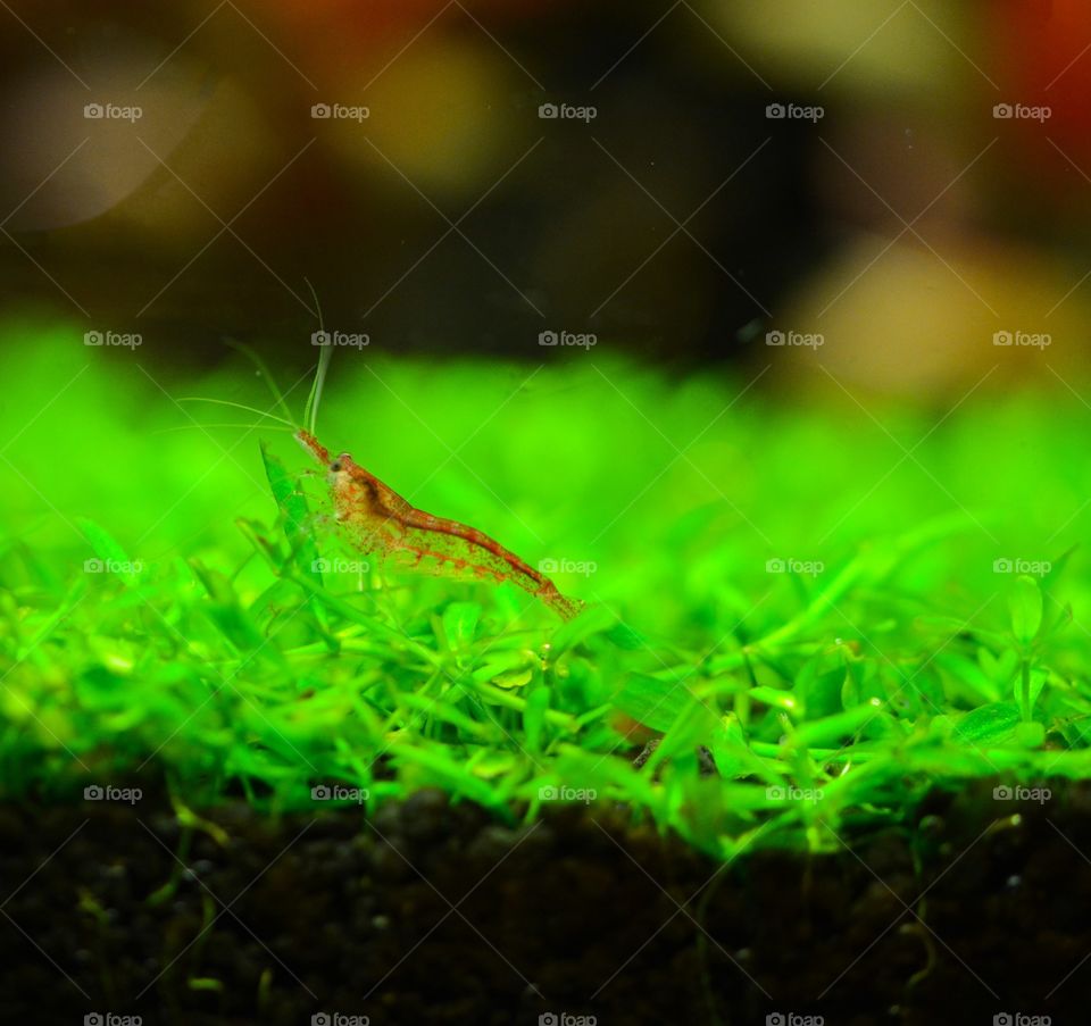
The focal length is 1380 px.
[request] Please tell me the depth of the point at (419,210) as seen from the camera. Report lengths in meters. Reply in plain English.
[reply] The camera is separated from the point at (419,210) by 0.103 meters.
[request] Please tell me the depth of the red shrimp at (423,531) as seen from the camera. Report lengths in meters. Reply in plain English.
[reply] The camera is separated from the red shrimp at (423,531) by 0.095 meters.
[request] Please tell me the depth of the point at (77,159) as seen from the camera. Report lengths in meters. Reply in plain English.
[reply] The camera is separated from the point at (77,159) by 0.100 meters.
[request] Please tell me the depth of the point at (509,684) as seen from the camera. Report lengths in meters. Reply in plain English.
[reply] The camera is separated from the point at (509,684) by 0.088 meters.
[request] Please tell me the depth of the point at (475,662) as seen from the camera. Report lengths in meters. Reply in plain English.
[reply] The camera is separated from the point at (475,662) by 0.089 meters.
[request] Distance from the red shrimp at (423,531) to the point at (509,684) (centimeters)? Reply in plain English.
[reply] The 3D distance between the point at (509,684) and the red shrimp at (423,531) comes to 1.3 centimeters.
